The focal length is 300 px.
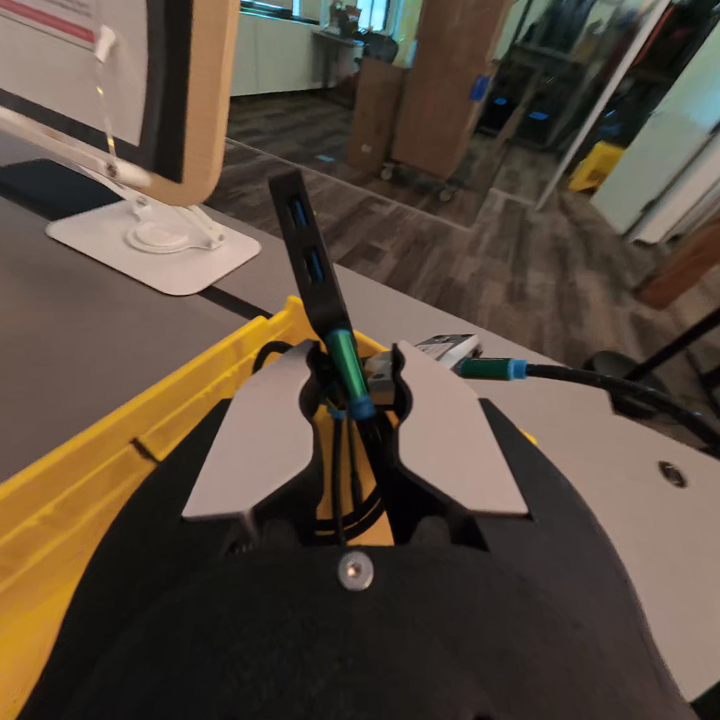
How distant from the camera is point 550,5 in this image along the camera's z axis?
377.5cm

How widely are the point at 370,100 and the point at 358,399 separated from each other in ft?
10.868

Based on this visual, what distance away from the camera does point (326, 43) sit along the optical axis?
4442mm

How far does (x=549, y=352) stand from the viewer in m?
1.613

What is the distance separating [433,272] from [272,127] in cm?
277.5

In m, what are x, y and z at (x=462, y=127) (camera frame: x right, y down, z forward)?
(0.779, -1.772, 2.304)

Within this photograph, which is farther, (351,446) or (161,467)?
(351,446)

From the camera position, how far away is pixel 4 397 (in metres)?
0.249

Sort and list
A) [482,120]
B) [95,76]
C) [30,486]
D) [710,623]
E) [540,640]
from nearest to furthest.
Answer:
[540,640] < [30,486] < [95,76] < [710,623] < [482,120]

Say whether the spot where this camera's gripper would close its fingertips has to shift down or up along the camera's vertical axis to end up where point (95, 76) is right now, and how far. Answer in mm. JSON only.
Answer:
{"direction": "up", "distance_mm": 218}

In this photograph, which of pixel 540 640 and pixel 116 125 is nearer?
pixel 540 640

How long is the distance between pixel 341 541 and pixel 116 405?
22.6cm

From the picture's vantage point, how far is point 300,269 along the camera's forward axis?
0.102m

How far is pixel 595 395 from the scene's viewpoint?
401mm

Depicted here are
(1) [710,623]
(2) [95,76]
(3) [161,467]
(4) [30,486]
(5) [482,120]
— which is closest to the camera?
(3) [161,467]

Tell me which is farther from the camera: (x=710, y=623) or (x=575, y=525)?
(x=710, y=623)

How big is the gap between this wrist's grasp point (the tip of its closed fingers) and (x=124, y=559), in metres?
0.108

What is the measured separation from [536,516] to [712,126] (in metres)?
4.194

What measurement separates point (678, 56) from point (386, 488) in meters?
6.098

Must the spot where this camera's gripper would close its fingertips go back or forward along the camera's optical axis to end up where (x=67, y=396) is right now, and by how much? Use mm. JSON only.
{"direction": "forward", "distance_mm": 116}

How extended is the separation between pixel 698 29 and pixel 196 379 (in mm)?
6148

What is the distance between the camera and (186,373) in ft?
0.605

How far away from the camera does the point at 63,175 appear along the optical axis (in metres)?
0.481

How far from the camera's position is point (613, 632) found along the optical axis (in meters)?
0.047

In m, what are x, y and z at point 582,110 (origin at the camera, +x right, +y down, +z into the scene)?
(2.997, -3.372, 4.075)

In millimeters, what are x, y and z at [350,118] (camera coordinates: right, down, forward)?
(-140, -3390, 4244)

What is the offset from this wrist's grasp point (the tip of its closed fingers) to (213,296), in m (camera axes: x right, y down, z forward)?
(-0.181, -0.072, 0.230)
